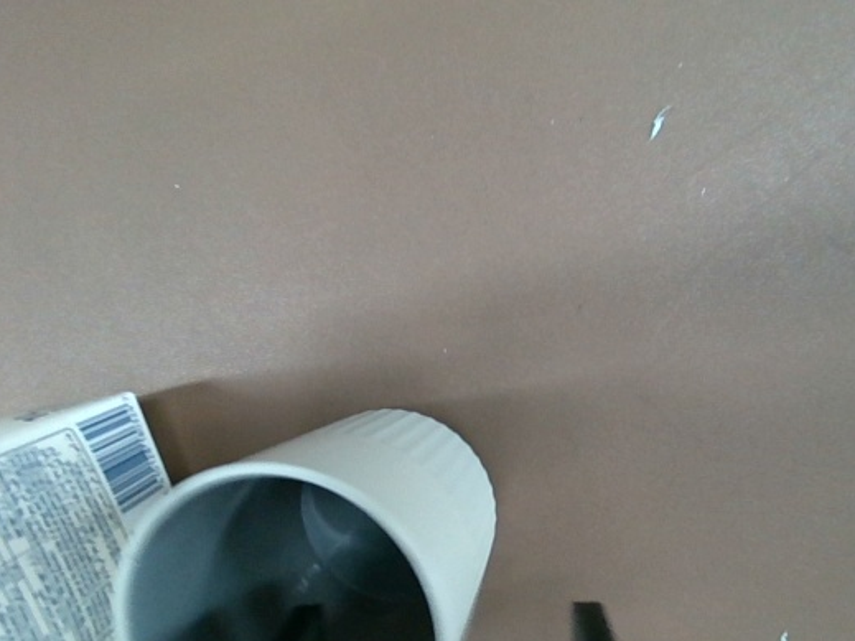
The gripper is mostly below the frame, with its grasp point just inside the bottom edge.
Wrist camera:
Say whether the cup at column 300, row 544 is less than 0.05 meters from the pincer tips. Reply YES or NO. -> NO.
